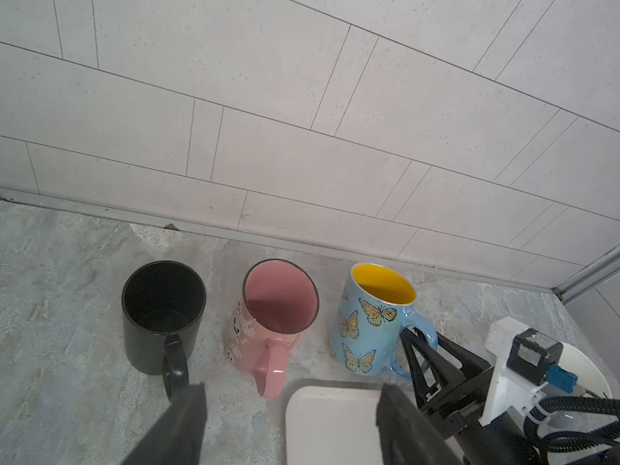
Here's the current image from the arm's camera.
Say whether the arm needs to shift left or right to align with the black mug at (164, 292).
Aligning the TCP with the black mug at (164, 292) requires a shift to the left.
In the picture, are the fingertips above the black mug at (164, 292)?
No.
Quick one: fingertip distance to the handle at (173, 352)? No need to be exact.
The gap from the gripper tips to the handle at (173, 352) is around 25 cm.
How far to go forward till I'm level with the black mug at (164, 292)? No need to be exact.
In the pointing direction, the distance still to close between the jaws and the black mug at (164, 292) is 23 cm.
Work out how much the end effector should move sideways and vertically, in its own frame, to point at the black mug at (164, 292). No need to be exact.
To center the black mug at (164, 292) on the tool axis, the gripper moves 14 cm left and 15 cm down.
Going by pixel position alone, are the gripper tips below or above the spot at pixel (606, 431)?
In the picture, the gripper tips are above the spot at pixel (606, 431).
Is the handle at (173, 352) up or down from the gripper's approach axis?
In gripper coordinates, pointing straight at the handle at (173, 352) requires the gripper to move down.
